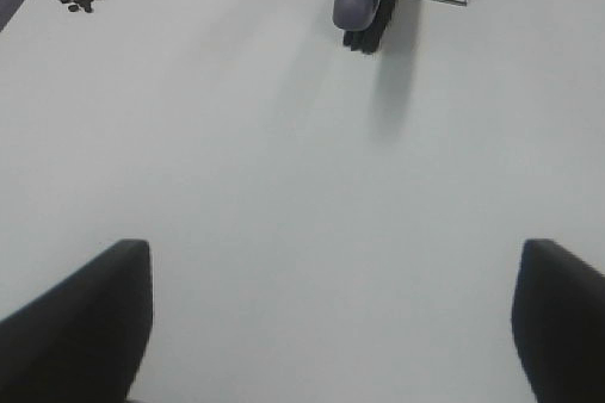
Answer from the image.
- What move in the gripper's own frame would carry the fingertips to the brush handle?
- right by 2.0 cm / up by 0.8 cm / forward by 29.4 cm
